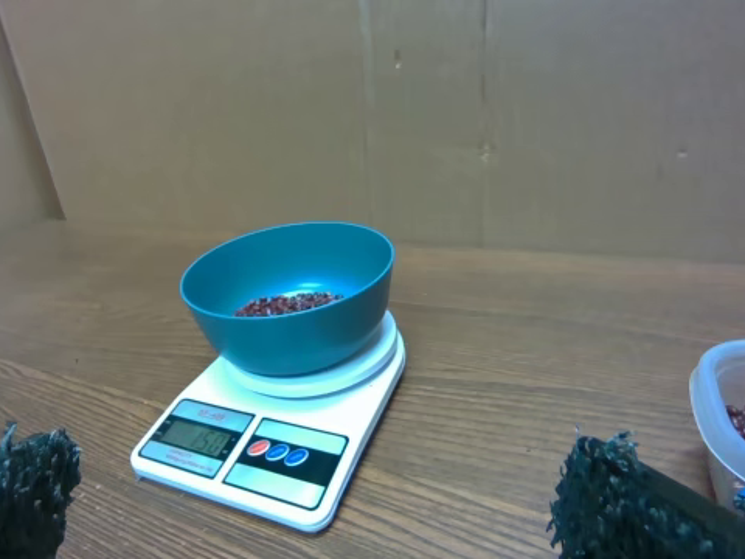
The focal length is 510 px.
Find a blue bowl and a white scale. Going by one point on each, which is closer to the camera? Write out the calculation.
Blue bowl: pixel (294, 258), depth ≈ 47.2 cm
White scale: pixel (256, 440), depth ≈ 34.2 cm
Depths: 34.2 < 47.2
Closer: white scale
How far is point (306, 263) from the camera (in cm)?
47.2
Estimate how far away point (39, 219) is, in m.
1.02
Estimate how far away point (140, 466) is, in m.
0.34
